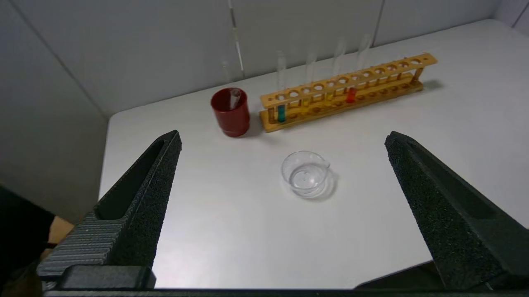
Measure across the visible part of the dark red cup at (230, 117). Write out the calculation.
Actual span ≈ 11.3 cm
Edge pixels: (227, 88), (233, 137)
Span in pixels = √((233 - 227)² + (137 - 88)²) = 49 px
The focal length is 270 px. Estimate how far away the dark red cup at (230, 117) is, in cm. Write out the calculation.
Depth = focal length × actual span / span in pixels = 270 × 11.3 / 49 = 62.3 cm
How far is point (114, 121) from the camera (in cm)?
70.5
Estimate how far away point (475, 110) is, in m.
0.600
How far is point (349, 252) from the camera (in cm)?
44.6
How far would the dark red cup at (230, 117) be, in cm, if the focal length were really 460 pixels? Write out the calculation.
Depth = focal length × actual span / span in pixels = 460 × 11.3 / 49 = 106.1 cm
